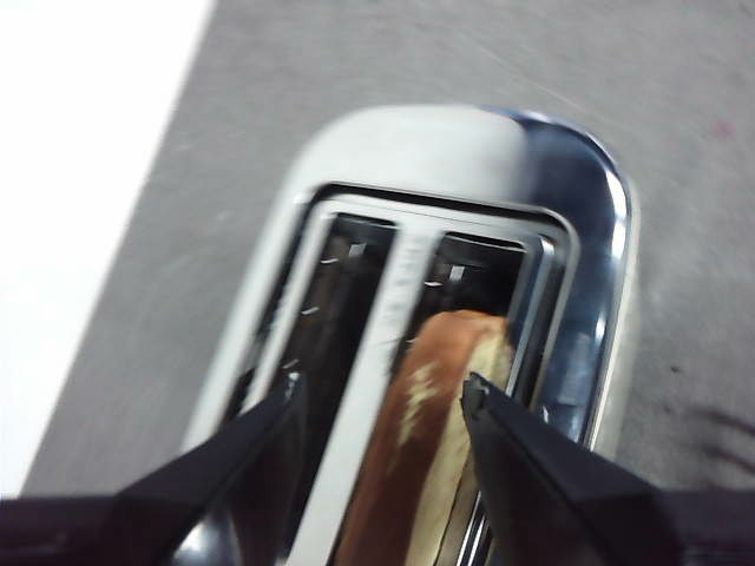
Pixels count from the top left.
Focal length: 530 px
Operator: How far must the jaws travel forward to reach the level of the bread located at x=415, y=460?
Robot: Roughly 0.03 m.
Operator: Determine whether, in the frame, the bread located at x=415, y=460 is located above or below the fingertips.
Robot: Below.
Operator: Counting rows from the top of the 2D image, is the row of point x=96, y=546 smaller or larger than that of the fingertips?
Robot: Larger.
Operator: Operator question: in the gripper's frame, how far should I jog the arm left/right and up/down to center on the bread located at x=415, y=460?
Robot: Right 0.01 m, down 0.05 m.
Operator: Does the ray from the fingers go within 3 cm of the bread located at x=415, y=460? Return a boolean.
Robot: False
